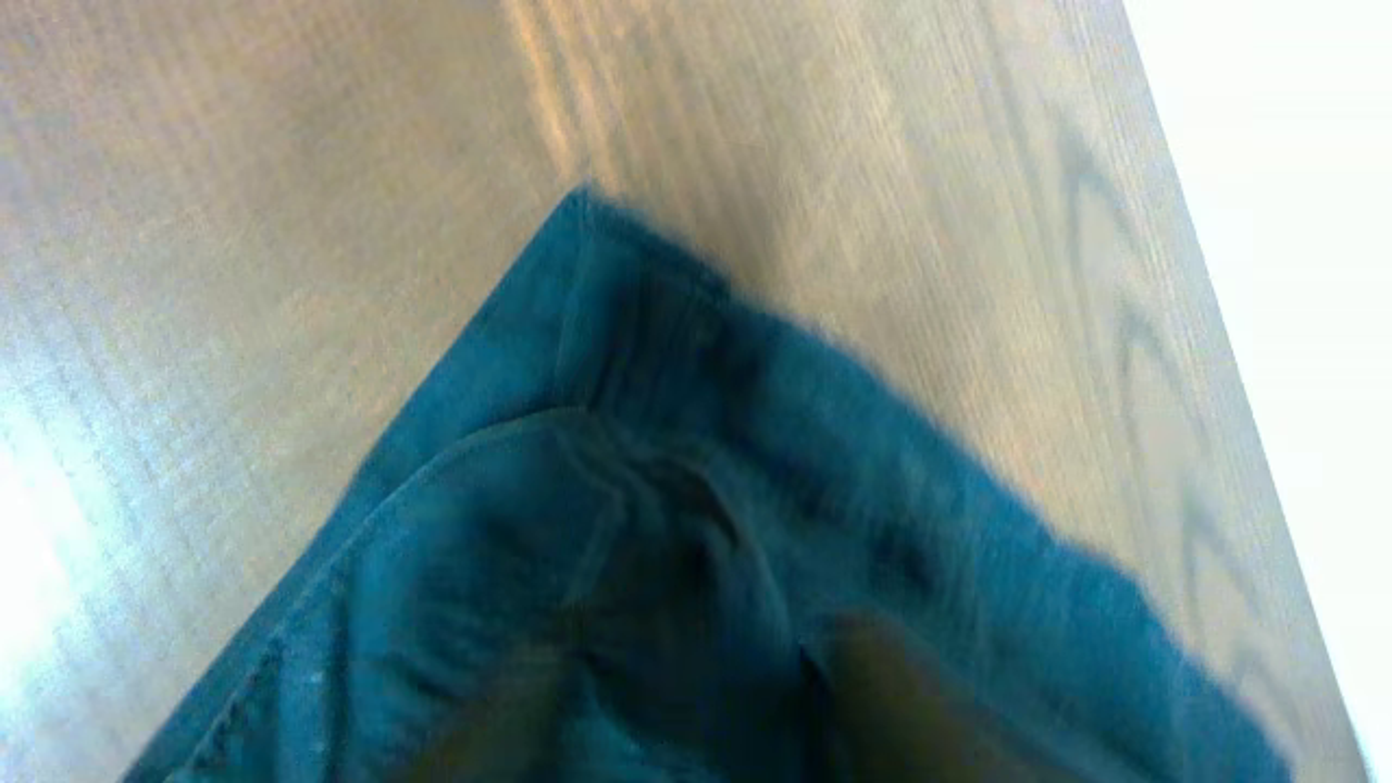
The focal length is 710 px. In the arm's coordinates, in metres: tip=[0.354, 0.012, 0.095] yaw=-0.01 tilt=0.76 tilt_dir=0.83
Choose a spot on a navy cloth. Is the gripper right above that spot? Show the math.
Navy cloth: at (649, 490)
Where the gripper would land: (477, 549)
Offset right in the picture ≈ 0.051 m
Offset up in the picture ≈ 0.015 m
Picture right, in the arm's axes = (cos(yaw), sin(yaw)) = (cos(-0.01), sin(-0.01)) = (1.000, -0.010)
Picture up, in the arm's axes = (-sin(yaw), cos(yaw)) = (0.010, 1.000)
Move = offset right × picture right + offset up × picture up = 0.051 × (1.000, -0.010) + 0.015 × (0.010, 1.000) = (0.051, 0.014) m
Target = tip + move = (0.354, 0.012) + (0.051, 0.014) = (0.405, 0.026) m
Length of the move = √(0.051² + 0.014²) = 0.053 m
Lined up (within 0.02 m)? 0.053 ≥ 0.02, so no
